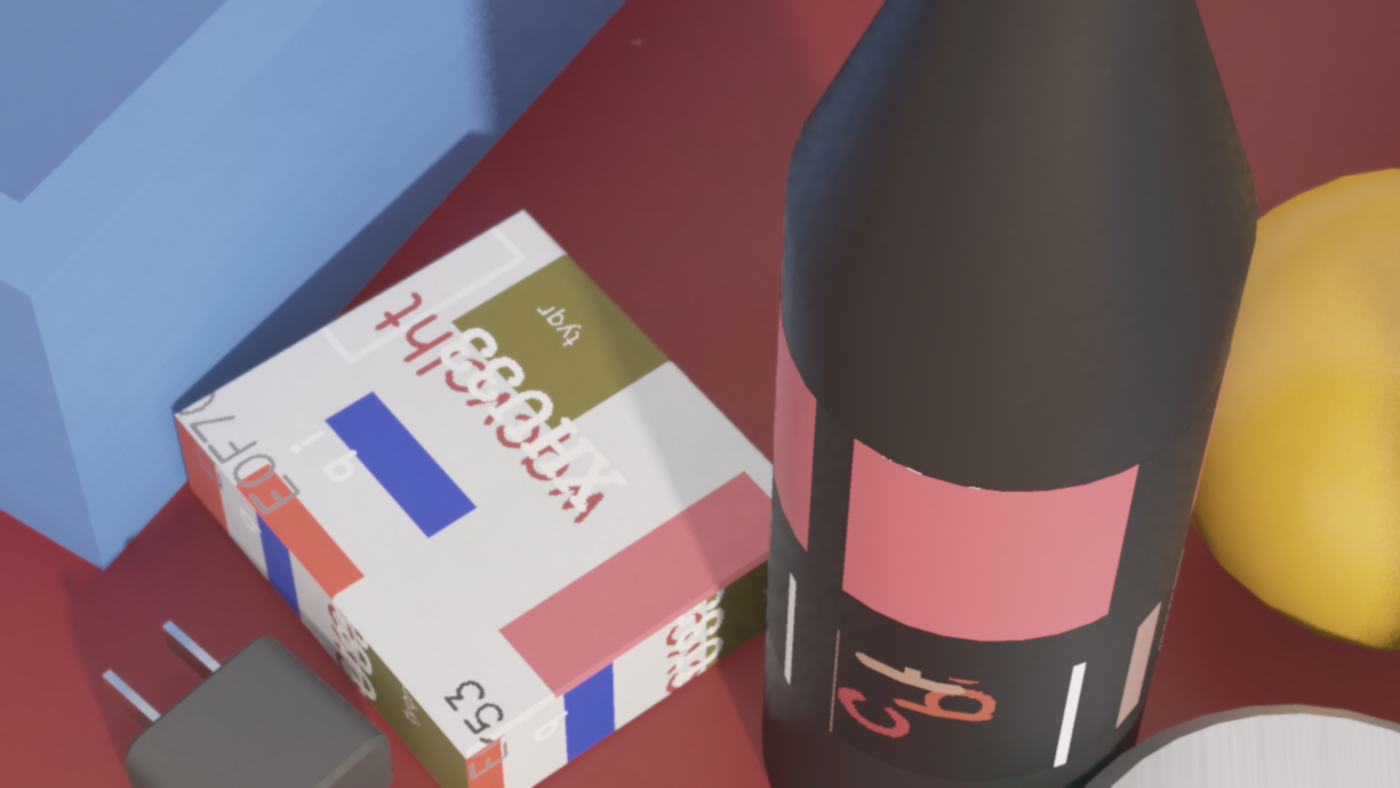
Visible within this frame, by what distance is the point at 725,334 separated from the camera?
1.831ft

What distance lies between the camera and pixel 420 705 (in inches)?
19.16

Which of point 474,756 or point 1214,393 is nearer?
point 1214,393

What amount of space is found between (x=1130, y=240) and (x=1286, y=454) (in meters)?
0.115

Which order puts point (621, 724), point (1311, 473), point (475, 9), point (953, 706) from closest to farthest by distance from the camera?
point (953, 706), point (1311, 473), point (621, 724), point (475, 9)

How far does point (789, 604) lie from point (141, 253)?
0.119 metres

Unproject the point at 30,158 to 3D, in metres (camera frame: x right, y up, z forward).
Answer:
(-0.124, 0.044, 0.577)

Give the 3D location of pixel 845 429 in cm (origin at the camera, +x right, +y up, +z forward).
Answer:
(1.9, -0.5, 40.4)

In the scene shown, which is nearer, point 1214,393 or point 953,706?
point 1214,393

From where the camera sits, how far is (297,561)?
1.650 feet

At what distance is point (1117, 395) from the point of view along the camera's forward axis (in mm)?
385

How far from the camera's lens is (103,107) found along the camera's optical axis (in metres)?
0.585

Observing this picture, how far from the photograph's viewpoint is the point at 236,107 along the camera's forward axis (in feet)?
1.622

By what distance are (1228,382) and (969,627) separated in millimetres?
81

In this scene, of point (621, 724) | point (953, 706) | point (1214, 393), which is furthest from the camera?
point (621, 724)

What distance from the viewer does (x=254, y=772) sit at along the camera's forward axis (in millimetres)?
484

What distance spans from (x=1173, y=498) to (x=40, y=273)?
0.569 feet

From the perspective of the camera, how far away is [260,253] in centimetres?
52.4

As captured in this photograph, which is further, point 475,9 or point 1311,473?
point 475,9

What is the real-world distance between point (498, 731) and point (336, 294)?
106 millimetres

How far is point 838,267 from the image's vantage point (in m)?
0.385

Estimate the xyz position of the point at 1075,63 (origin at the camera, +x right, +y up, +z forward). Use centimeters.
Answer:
(4.3, 3.7, 35.5)

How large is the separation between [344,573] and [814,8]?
0.167 meters
